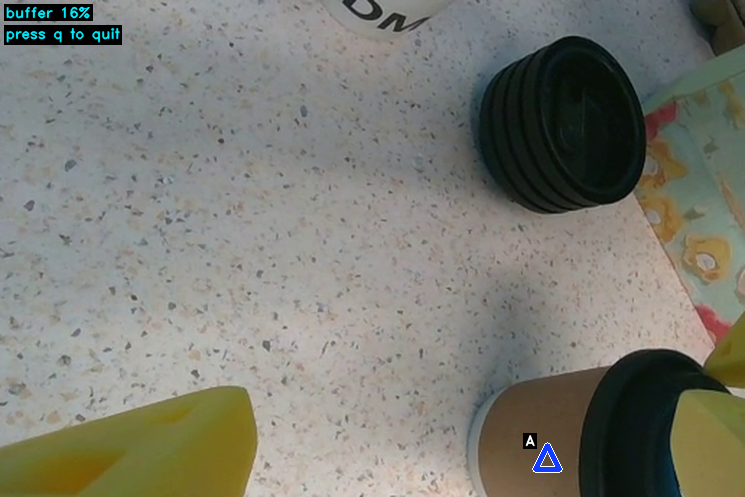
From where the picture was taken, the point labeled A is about 21.1 cm away.
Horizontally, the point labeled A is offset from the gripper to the right.
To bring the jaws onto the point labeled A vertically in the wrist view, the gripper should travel 10.6 cm down.
